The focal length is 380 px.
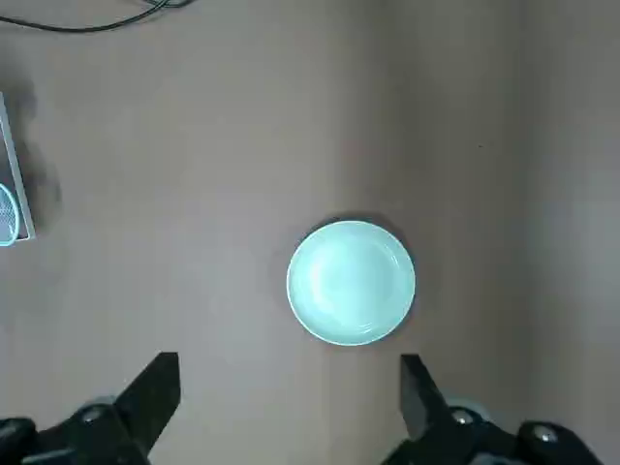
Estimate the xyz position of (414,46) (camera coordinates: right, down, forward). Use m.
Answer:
(0.154, -0.287, 0.561)

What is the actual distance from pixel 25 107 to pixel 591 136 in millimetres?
873

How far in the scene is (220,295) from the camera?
61.1 centimetres

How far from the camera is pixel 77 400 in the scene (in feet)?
2.081

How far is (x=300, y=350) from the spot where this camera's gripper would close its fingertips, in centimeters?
48.6

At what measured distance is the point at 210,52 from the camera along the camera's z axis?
0.563m

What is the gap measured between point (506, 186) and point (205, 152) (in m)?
0.470

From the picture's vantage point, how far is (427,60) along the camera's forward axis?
563mm

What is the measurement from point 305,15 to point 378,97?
0.530 ft

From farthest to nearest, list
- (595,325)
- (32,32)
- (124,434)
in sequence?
(595,325) → (32,32) → (124,434)

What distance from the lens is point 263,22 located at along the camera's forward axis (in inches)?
21.95

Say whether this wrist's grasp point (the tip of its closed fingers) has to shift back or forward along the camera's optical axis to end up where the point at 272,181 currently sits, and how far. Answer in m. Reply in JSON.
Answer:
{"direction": "forward", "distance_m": 0.431}

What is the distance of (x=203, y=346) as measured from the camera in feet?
2.039

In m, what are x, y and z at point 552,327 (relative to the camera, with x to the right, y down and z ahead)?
(0.394, 0.147, 0.609)

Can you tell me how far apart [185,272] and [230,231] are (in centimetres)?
10.0

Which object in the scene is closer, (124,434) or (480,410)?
(124,434)

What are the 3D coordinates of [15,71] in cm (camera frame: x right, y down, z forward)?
(-45.2, -25.4, 56.9)

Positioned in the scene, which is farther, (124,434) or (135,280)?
(135,280)

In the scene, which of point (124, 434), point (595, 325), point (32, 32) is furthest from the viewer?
point (595, 325)

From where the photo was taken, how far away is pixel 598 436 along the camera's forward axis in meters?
0.630

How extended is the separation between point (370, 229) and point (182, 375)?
1.298 ft

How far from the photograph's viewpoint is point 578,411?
62.5 cm

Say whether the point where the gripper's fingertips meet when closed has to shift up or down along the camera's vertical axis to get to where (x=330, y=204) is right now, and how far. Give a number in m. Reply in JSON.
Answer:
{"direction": "up", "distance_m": 0.102}

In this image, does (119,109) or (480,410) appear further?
(480,410)

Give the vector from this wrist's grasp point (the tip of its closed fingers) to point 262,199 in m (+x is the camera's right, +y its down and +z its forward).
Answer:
(-0.070, -0.112, 0.435)

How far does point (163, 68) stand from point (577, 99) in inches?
24.90

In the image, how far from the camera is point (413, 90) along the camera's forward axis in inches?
22.37
